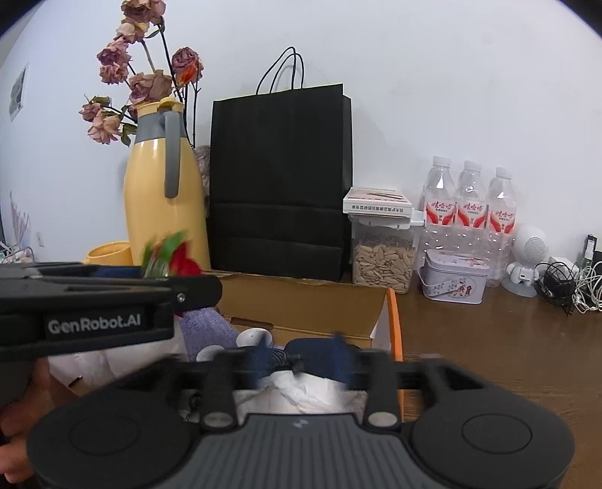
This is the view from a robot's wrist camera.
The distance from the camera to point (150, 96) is three hundred sixty-five millimetres.
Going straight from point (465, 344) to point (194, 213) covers four hundred thirty-five millimetres.
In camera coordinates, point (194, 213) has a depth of four hundred sixteen millimetres.
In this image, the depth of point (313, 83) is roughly four hundred sixty-nine millimetres.
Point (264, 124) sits four hundred twenty-nine millimetres from the camera.
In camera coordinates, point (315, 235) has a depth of four hundred sixty-one millimetres.
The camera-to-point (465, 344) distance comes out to three hundred millimetres.
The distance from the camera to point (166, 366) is seventy-nine millimetres.
